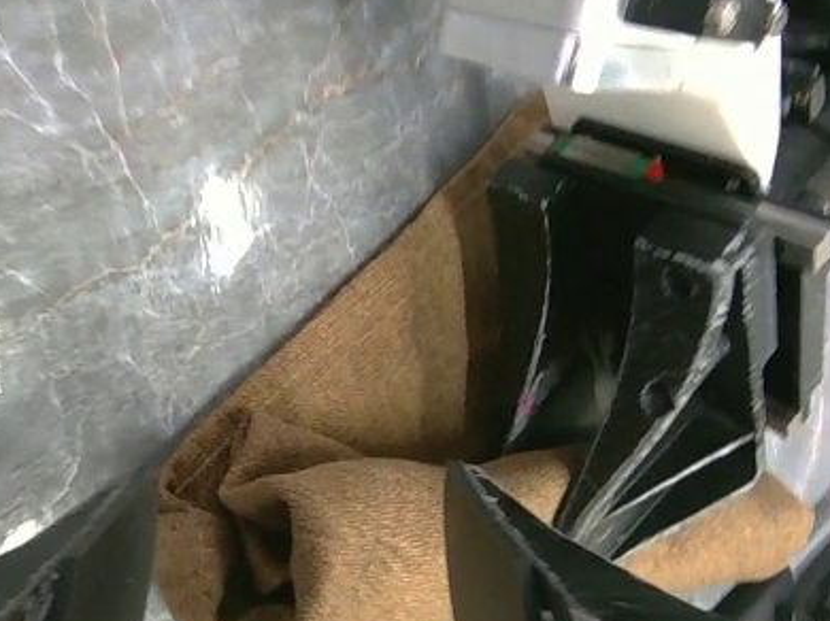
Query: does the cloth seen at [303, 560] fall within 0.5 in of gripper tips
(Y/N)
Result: N
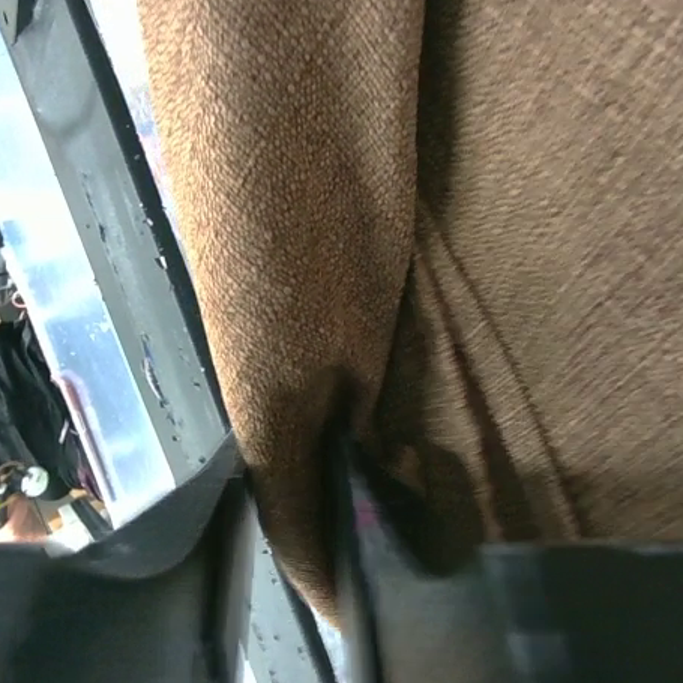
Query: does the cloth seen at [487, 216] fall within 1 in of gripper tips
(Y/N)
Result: N
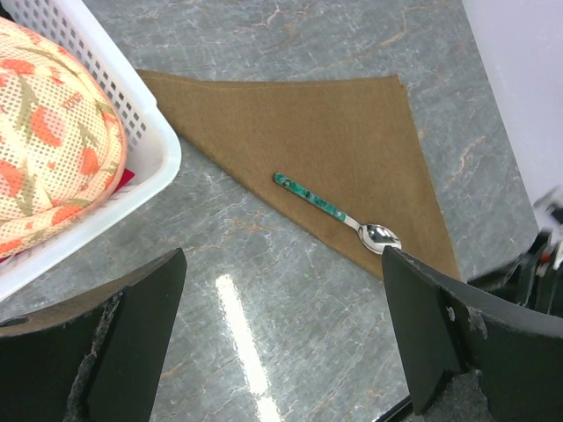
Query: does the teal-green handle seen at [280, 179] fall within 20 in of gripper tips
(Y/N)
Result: Y
